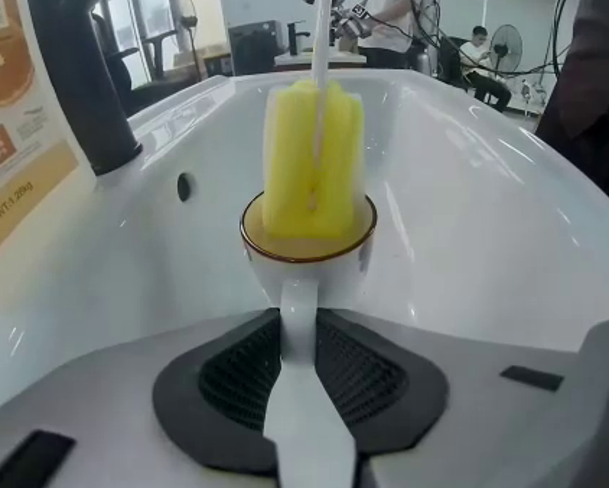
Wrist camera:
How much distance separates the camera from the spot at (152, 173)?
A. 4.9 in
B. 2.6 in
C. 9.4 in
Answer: A
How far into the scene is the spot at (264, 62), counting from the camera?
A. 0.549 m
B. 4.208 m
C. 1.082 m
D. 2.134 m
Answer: D
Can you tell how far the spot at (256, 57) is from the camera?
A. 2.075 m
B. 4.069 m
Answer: A
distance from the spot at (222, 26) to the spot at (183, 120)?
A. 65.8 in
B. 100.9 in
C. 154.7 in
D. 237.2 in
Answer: C
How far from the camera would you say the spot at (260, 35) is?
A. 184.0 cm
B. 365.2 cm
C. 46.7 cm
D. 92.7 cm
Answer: A
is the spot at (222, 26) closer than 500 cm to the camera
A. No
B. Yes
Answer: B
